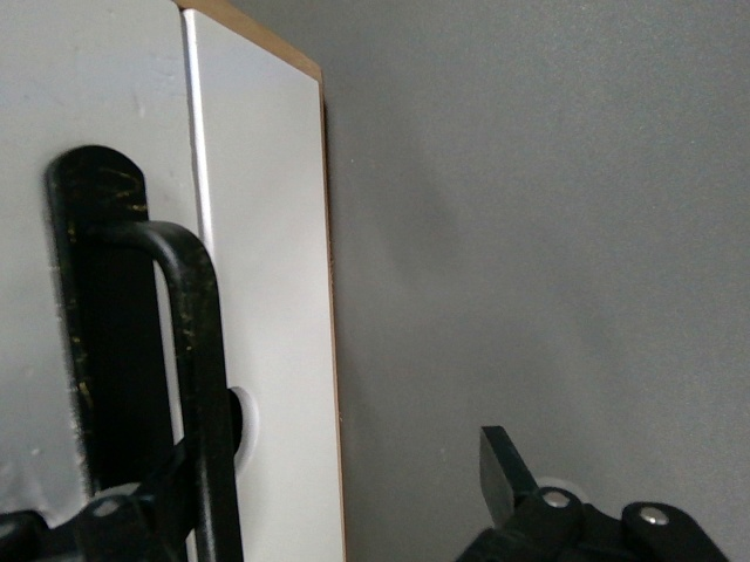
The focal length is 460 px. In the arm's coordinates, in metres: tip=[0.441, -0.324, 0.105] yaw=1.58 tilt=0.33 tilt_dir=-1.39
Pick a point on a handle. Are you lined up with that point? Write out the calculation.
Handle: at (193, 350)
Where the gripper would land: (423, 363)
Error right in the image ~ -0.023 m
Error up in the image ~ 0.052 m
Image right, in the arm's axes = (cos(yaw), sin(yaw)) = (cos(1.58), sin(1.58)) = (-0.009, 1.000)
Image up, in the arm's axes = (-sin(yaw), cos(yaw)) = (-1.000, -0.009)
Move = error right * image right + error up * image up = -0.023 * (-0.009, 1.000) + 0.052 * (-1.000, -0.009) = (-0.052, -0.023) m
Target = tip + move = (0.441, -0.324) + (-0.052, -0.023) = (0.389, -0.347) m
Distance to move = sqrt((-0.052)**2 + (-0.023)**2) = 0.057 m
Lined up (within 0.02 m)? 0.057 >= 0.02, so no
